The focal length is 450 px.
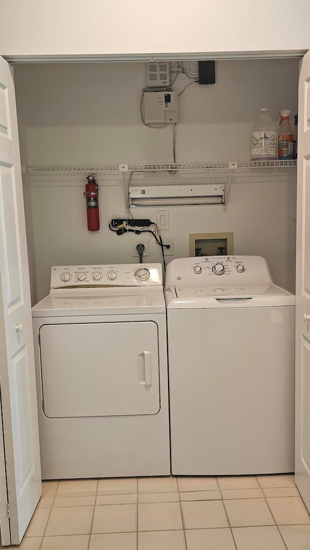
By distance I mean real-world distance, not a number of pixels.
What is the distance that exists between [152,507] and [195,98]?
2.27 metres

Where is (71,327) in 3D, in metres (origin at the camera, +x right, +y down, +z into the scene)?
(-0.40, 0.25, 2.18)

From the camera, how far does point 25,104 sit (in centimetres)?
275

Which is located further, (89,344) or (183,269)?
(183,269)

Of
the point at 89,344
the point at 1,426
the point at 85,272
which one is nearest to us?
the point at 1,426

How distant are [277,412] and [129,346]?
2.64 ft

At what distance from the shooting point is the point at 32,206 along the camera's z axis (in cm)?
284

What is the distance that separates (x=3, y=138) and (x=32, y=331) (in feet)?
2.86

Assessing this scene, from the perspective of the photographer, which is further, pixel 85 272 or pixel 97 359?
pixel 85 272

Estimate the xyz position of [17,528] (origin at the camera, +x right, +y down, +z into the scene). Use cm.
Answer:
(-56, 103, 184)

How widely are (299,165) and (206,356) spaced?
0.98 meters

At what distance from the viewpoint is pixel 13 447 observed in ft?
5.89

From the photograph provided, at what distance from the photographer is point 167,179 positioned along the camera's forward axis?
2.84m

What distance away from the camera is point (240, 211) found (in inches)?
113

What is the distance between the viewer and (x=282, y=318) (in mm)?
2180

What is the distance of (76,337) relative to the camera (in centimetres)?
219

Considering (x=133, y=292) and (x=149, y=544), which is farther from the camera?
(x=133, y=292)

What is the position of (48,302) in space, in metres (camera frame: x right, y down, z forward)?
(-0.55, 0.14, 2.35)

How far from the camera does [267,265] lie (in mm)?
2662

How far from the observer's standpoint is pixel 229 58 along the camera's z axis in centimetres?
193

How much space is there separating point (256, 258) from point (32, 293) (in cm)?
139

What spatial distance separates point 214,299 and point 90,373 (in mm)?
703

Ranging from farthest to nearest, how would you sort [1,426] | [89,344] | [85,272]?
1. [85,272]
2. [89,344]
3. [1,426]
